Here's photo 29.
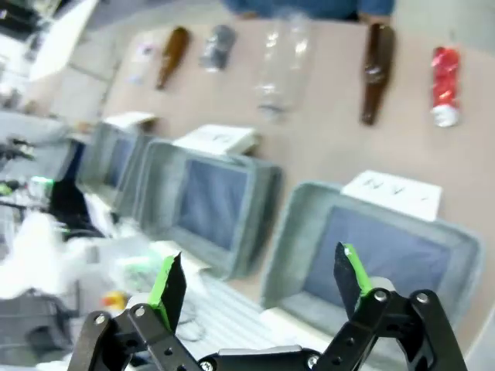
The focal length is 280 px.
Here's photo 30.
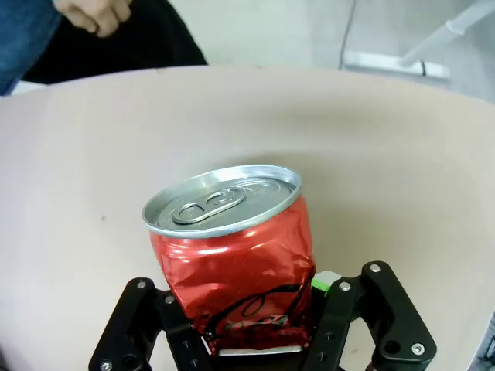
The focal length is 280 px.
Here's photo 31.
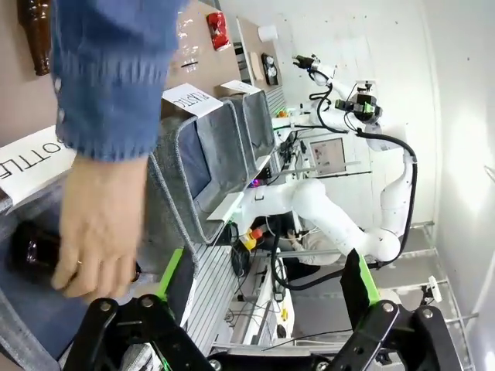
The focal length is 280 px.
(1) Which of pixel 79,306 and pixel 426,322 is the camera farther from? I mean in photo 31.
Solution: pixel 79,306
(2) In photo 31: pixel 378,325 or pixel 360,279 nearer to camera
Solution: pixel 378,325
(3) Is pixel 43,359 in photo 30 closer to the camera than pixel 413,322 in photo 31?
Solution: No.
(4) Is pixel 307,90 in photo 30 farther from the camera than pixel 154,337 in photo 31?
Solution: Yes.
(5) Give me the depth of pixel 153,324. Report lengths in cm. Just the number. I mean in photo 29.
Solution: 8.9
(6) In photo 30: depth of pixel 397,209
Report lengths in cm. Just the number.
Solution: 14.5
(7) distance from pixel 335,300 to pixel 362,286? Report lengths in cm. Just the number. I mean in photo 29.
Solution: 29.3
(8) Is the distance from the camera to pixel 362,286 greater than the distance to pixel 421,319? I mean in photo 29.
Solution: Yes.
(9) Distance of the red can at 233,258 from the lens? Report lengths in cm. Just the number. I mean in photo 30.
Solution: 9.1
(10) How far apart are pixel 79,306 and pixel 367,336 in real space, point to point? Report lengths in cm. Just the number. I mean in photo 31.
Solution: 35.2
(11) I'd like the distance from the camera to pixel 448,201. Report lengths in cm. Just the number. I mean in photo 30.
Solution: 13.7
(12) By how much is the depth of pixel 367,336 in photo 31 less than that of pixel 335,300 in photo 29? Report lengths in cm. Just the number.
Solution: 28.2
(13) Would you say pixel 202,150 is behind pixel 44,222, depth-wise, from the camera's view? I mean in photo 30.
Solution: No.
